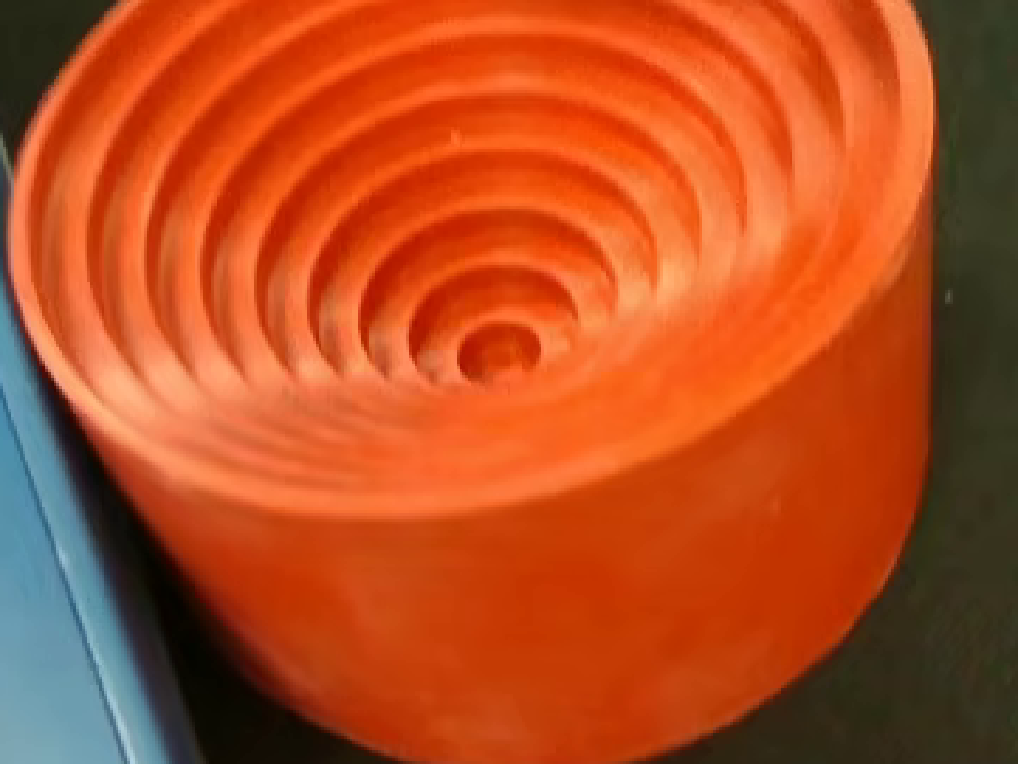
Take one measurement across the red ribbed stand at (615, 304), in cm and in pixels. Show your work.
True size ≈ 8.2 cm
Edge pixels: (67, 395), (929, 253)
Size in the image = √((929 - 67)² + (395 - 253)²) = 874 px
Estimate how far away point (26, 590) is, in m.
0.17
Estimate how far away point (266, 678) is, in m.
0.18
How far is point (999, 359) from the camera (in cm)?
19.8
